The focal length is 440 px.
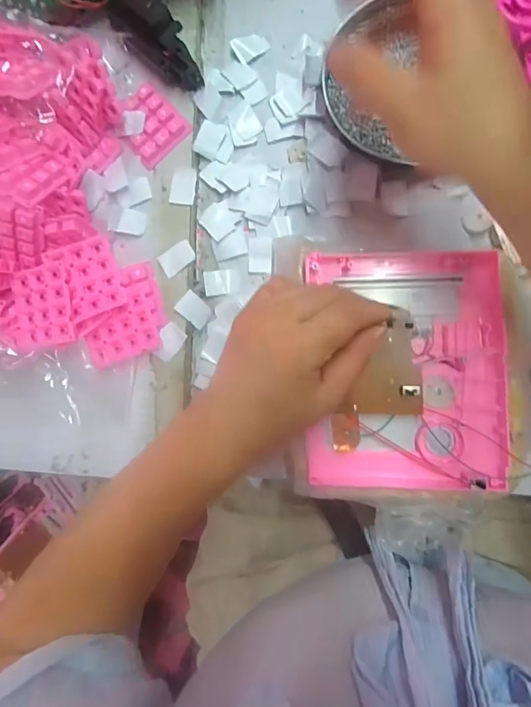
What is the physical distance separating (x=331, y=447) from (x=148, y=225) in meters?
0.227

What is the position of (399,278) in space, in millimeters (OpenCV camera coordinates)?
(98, -55, 317)

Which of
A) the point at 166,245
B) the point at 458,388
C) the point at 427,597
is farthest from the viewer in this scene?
the point at 166,245

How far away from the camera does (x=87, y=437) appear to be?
0.367 metres

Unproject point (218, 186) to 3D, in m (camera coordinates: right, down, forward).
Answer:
(-0.039, -0.139, 0.348)

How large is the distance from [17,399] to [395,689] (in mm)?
329

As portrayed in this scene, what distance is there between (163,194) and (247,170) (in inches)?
2.86

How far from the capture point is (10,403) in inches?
14.63

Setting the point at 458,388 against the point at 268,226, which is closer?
the point at 458,388

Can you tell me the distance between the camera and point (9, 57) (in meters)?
0.290

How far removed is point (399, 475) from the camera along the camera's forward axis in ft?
1.053

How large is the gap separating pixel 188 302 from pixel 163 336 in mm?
33

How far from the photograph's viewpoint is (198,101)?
343 mm

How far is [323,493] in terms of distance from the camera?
32.2 centimetres

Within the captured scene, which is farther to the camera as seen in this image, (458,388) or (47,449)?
(47,449)

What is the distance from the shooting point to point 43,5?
1.099 feet

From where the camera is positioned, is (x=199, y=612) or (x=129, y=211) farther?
(x=199, y=612)

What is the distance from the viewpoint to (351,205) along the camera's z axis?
34.5 cm

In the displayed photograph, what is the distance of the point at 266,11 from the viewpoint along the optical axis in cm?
34.3

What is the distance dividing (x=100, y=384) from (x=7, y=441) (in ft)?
0.325

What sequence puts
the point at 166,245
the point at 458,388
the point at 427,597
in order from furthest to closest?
the point at 166,245, the point at 458,388, the point at 427,597

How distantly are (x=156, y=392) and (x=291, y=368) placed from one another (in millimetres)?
161

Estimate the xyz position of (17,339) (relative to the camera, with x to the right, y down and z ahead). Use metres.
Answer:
(-0.190, -0.012, 0.332)
